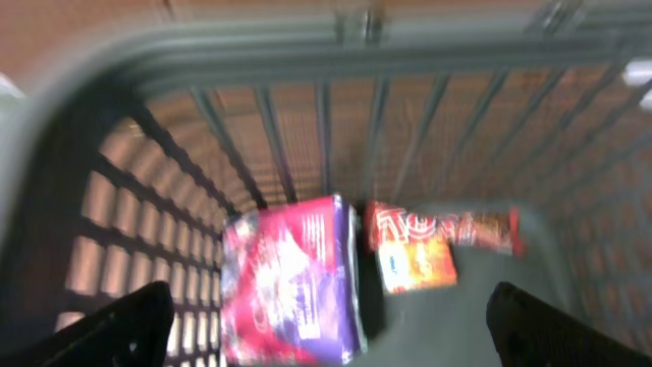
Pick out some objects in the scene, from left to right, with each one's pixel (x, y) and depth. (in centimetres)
dark gray plastic basket: [125, 171]; 19.3 cm
pink and purple package: [288, 290]; 27.8 cm
red and orange snack wrapper: [413, 254]; 33.6 cm
red and orange snack wrapper: [495, 231]; 35.6 cm

